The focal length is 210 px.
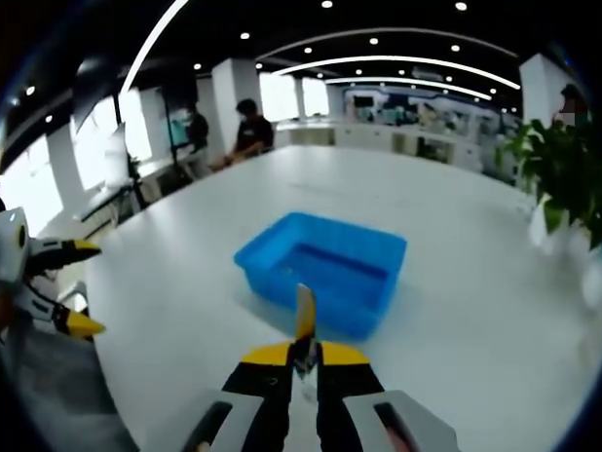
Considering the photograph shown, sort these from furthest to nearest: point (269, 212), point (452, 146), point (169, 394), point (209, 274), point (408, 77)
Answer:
point (408, 77) → point (452, 146) → point (269, 212) → point (209, 274) → point (169, 394)

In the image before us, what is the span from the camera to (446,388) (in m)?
0.108

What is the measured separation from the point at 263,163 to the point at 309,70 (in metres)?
5.277

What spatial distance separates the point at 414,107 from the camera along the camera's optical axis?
12.315 ft

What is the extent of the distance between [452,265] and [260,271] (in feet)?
0.885

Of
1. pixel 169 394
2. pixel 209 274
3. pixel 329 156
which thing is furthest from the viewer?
pixel 329 156

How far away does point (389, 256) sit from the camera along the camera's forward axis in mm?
239

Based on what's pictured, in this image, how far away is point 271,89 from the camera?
13.409ft

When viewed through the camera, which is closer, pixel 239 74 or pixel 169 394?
pixel 169 394

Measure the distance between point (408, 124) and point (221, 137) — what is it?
418.4cm

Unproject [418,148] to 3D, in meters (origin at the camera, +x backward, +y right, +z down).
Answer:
(-3.681, 2.478, -1.695)

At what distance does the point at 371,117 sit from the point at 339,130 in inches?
103.90

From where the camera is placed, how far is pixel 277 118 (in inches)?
176.64

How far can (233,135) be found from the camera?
3.436 m

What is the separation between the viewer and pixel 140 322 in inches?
7.84

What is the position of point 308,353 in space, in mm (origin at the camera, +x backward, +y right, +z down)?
(-86, 3, 61)

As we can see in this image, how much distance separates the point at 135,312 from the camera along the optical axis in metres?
0.215

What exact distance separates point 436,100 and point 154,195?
231.16 inches

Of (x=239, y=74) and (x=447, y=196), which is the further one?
(x=239, y=74)

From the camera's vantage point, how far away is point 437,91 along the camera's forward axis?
11.430 feet

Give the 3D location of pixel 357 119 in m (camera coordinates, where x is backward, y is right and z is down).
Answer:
(-4.329, 1.311, -2.557)

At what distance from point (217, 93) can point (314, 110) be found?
2.971m

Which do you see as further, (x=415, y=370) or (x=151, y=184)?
(x=151, y=184)
